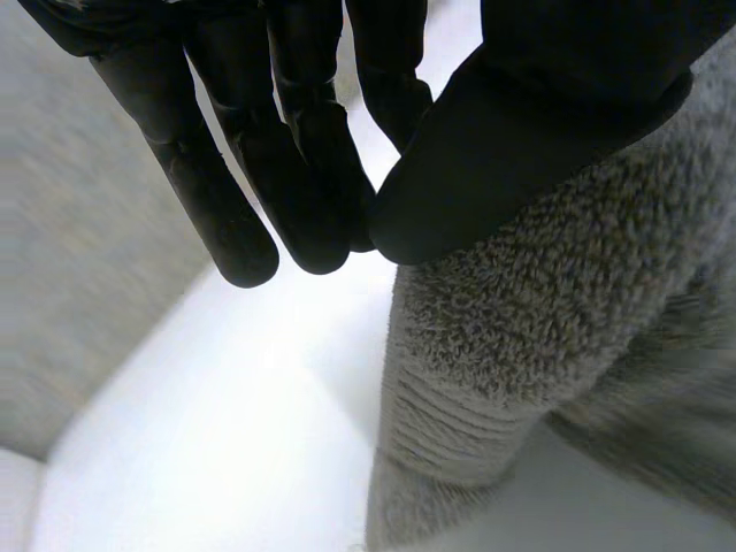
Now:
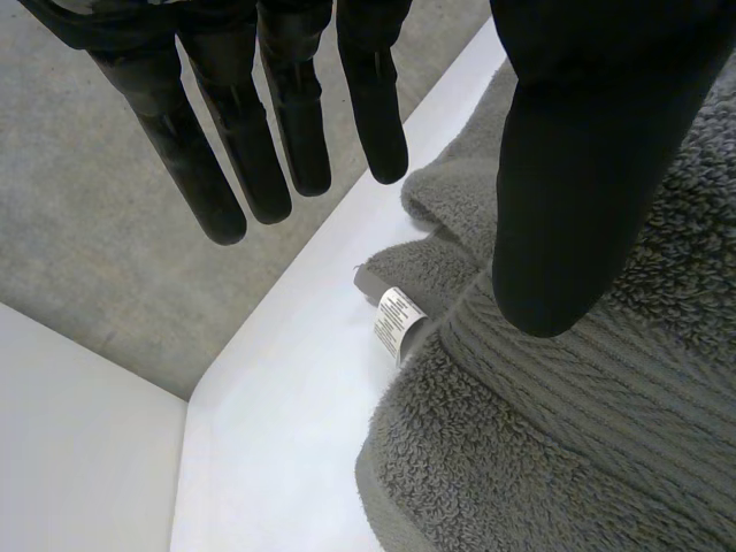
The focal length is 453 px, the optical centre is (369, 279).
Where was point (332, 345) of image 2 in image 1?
[214, 421]
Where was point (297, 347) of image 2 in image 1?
[175, 416]
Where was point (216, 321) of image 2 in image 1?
[86, 370]
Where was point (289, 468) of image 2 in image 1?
out of view
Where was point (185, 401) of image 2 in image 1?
[41, 463]
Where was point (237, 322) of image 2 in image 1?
[111, 370]
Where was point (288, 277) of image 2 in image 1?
[171, 323]
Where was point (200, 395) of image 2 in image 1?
[62, 457]
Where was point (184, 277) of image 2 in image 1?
[46, 323]
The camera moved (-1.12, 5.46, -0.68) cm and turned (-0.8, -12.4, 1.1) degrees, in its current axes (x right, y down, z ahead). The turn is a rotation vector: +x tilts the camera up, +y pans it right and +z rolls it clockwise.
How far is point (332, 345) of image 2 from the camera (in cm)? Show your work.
Match in image 1: (214, 421)
Lens distortion: small
Corrected for the turn = (214, 421) rotated by (0.8, 12.4, -1.1) degrees = (320, 409)
Shift in y = 409 − 345 = 64 px
Pixels from centre = 409 − 279 = 130 px
Depth = (focal length × move down − pixels from centre × move ahead) / shift = (453 × 5.46 − 130 × (-0.68)) / 64 = (2473.38 − (-88.4)) / 64 = 2561.78 / 64 = 40.0 cm
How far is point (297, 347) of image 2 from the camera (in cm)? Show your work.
Match in image 1: (175, 416)
Lens distortion: small
Corrected for the turn = (175, 416) rotated by (0.8, 12.4, -1.1) degrees = (286, 403)
Shift in y = 403 − 347 = 56 px
Pixels from centre = 403 − 279 = 124 px
Depth = (focal length × move down − pixels from centre × move ahead) / shift = (453 × 5.46 − 124 × (-0.68)) / 56 = (2473.38 − (-84.32)) / 56 = 2557.7 / 56 = 45.7 cm
